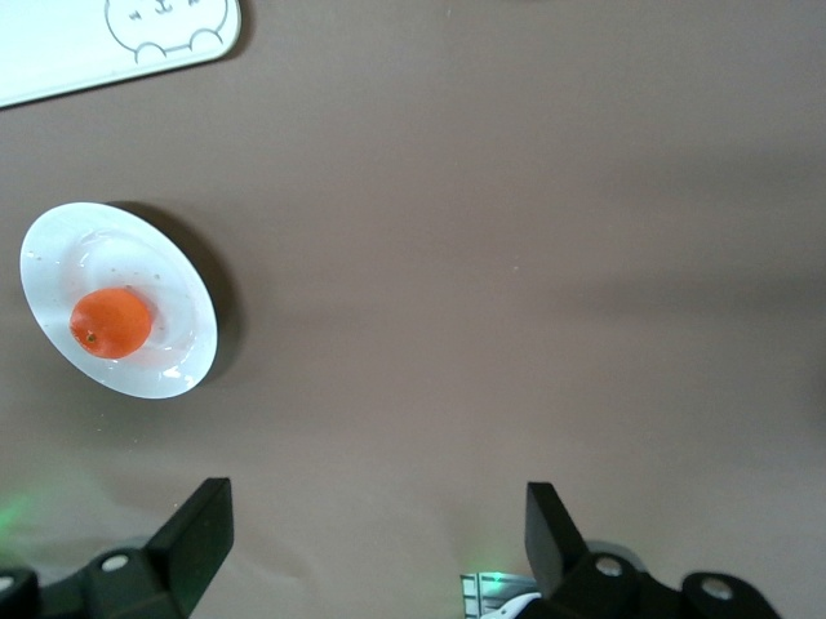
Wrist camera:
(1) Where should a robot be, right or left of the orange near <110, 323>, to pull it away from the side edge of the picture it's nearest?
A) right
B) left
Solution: A) right
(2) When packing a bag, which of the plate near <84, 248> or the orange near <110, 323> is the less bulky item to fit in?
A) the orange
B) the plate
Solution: A) the orange
